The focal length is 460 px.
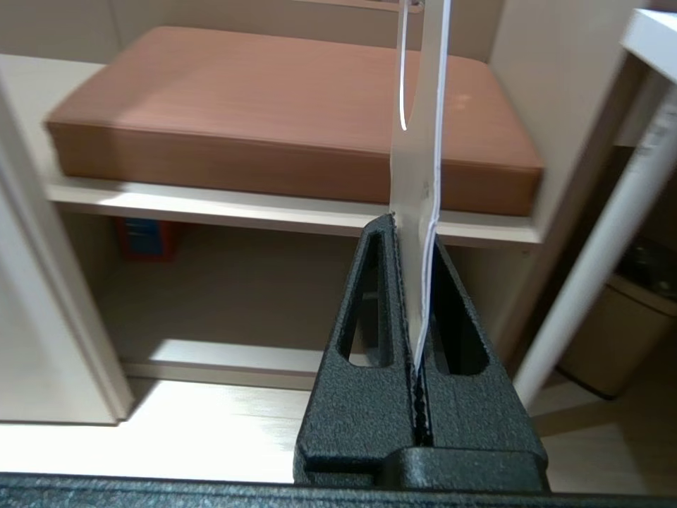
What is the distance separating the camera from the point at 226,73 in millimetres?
749

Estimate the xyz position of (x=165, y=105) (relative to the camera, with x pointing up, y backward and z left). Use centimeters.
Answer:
(21.1, -65.3, 24.5)

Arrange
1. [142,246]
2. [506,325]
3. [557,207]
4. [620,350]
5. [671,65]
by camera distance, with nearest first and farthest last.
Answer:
[671,65]
[557,207]
[506,325]
[620,350]
[142,246]

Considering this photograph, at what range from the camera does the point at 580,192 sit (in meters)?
0.571

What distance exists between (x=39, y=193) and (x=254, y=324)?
1.590 ft

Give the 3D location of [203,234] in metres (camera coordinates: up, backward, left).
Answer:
(0.047, -1.121, 0.329)

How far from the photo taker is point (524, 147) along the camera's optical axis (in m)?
0.647

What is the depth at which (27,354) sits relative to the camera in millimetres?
696

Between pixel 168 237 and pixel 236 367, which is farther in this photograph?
pixel 168 237

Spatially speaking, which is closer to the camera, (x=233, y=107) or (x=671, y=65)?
(x=671, y=65)

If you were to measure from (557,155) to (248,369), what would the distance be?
2.122ft

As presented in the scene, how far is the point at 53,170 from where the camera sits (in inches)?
26.58

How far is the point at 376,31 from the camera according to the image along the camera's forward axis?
0.925m

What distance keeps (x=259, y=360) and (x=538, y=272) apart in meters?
0.531

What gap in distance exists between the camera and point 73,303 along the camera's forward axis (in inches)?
25.11

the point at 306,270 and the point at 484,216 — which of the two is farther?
the point at 306,270

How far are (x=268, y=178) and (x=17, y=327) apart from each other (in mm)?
412

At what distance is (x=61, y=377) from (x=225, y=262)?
1.358 ft

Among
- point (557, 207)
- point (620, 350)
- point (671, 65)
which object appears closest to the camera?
point (671, 65)

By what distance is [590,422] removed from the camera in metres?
0.897

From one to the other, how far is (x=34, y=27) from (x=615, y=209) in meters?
1.126

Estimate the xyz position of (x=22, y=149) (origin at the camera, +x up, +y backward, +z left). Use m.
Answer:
(0.116, -0.518, 0.353)

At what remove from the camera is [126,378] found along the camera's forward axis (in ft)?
2.957
